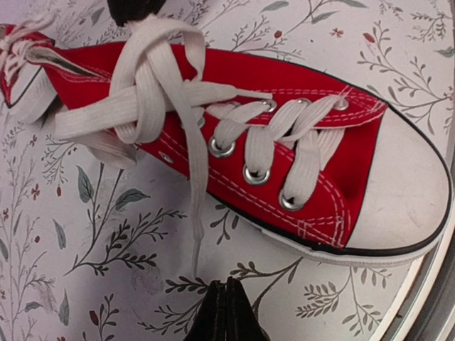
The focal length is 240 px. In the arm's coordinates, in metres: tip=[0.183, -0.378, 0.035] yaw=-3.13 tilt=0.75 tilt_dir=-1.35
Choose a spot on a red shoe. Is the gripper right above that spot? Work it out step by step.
Red shoe: at (320, 163)
Spot straight below the gripper: (236, 278)
Offset right in the picture ≈ 0.038 m
Offset up in the picture ≈ 0.048 m
Picture right, in the arm's axes = (cos(yaw), sin(yaw)) = (cos(-3.13), sin(-3.13)) = (-1.000, -0.012)
Picture up, in the arm's axes = (-sin(yaw), cos(yaw)) = (0.012, -1.000)
Move = offset right × picture right + offset up × picture up = 0.038 × (-1.000, -0.012) + 0.048 × (0.012, -1.000) = (-0.037, -0.048) m
Goal = tip + move = (0.183, -0.378) + (-0.037, -0.048) = (0.146, -0.426) m
Length of the move = √((-0.037)² + (-0.048)²) = 0.061 m
Lined up (within 0.02 m)? 0.061 ≥ 0.02, so no
